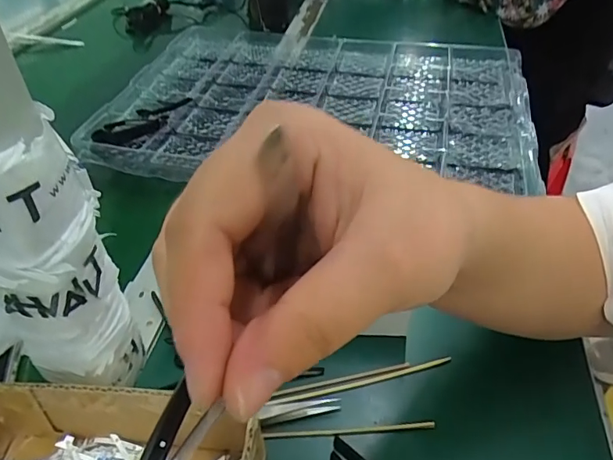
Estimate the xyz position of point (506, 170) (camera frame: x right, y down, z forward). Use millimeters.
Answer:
(185, -55, 449)

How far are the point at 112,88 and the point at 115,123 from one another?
0.389 metres

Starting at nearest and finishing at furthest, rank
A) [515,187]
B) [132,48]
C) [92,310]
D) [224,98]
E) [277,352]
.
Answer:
[277,352]
[92,310]
[515,187]
[224,98]
[132,48]

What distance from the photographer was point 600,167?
1.655 metres

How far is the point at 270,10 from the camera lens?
2.670 feet

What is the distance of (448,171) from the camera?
1.490 feet

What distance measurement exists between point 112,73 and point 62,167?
686 millimetres

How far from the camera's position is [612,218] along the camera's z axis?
27.3 cm

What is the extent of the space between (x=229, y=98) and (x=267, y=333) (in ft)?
1.598

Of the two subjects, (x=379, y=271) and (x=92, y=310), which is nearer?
(x=379, y=271)

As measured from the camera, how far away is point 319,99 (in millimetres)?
566

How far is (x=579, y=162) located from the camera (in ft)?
5.341

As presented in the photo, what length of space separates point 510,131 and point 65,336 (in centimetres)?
43.9

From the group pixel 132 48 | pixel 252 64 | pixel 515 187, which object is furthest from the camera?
pixel 132 48

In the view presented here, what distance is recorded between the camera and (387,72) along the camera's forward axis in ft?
1.965

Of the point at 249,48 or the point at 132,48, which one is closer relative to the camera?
the point at 249,48

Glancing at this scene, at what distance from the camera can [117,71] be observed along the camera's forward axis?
0.869 meters

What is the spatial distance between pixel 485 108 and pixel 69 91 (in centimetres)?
66.9

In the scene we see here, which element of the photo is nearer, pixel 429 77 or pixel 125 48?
pixel 429 77

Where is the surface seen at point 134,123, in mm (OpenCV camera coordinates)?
(-176, -108, 496)

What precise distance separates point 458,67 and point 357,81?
12.5 centimetres

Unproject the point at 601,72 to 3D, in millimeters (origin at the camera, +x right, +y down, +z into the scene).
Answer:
(616, -329, 1013)

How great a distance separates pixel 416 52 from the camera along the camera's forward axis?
2.086ft
